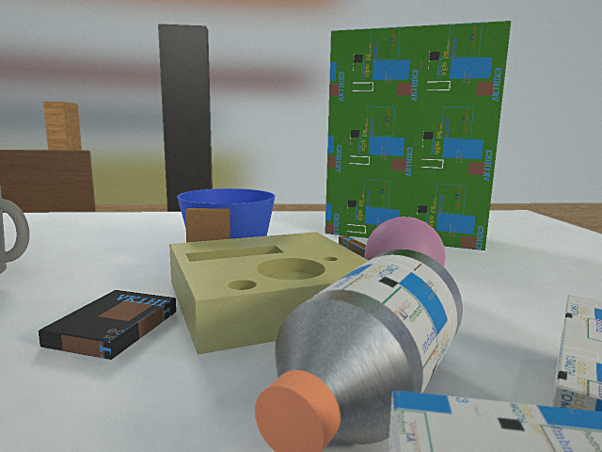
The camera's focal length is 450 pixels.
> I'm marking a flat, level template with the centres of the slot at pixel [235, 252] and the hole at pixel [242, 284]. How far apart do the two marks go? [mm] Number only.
76
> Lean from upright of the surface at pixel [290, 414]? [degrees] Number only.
0
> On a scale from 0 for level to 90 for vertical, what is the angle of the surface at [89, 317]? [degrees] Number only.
0
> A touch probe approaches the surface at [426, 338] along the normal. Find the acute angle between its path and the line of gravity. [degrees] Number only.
66
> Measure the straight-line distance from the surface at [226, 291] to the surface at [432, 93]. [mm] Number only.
354
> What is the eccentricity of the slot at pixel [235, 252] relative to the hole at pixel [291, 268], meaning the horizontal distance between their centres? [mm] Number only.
60
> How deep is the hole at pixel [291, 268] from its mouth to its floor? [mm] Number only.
12
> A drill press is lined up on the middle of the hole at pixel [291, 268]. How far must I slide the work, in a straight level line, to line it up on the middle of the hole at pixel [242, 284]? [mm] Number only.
49
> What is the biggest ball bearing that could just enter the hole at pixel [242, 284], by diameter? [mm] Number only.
19
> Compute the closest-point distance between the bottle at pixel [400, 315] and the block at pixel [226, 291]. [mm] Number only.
15
